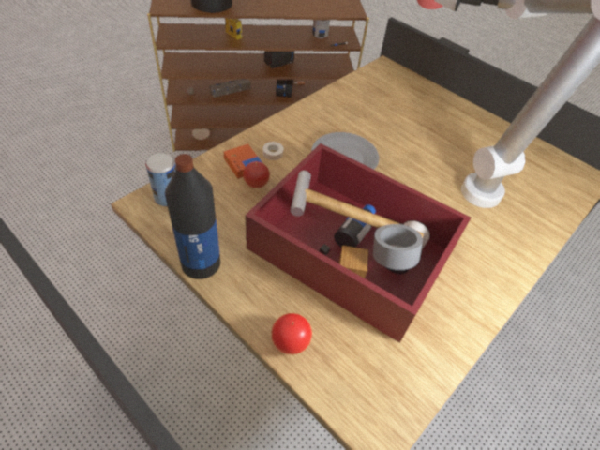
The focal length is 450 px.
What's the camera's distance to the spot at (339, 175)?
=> Approx. 44.9 inches
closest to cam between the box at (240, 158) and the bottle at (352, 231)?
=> The bottle
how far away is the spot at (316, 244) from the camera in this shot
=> Approx. 42.1 inches
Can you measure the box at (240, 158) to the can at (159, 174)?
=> Approx. 9.7 inches
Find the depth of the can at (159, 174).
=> Approx. 40.4 inches
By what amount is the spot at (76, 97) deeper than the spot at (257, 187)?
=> Approx. 51.8 inches
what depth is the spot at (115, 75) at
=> Approx. 103.4 inches
